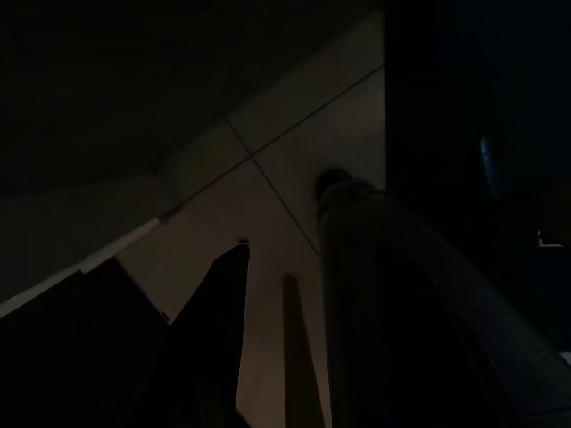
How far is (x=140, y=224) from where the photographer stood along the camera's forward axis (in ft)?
1.536

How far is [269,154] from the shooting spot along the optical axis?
57.1 cm

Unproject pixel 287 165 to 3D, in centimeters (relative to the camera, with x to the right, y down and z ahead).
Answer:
(0.4, -7.9, 57.5)

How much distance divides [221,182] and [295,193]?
0.402 ft

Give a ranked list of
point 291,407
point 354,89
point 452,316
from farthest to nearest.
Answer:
point 354,89, point 291,407, point 452,316

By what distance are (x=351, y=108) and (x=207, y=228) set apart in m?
0.305

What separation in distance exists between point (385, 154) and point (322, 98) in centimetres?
13.0

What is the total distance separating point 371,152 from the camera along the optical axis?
21.96 inches

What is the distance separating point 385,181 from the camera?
0.564m

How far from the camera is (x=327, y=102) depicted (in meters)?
0.541

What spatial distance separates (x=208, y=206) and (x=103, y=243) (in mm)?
239

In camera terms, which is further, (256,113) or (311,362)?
(256,113)

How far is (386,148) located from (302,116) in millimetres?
138

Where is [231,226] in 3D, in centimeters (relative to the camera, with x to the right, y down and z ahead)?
(-9.1, 1.9, 60.6)

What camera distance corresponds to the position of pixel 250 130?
22.08 inches

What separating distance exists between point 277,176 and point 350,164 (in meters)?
0.118

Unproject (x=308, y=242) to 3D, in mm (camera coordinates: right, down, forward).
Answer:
(38, 48, 606)

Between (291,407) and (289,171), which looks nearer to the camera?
(291,407)

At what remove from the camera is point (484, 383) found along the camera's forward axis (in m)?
0.063

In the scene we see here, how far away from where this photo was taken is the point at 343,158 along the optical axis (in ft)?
1.852

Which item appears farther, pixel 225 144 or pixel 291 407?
pixel 225 144

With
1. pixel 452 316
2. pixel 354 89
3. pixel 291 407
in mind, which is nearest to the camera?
pixel 452 316

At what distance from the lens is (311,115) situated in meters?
0.548
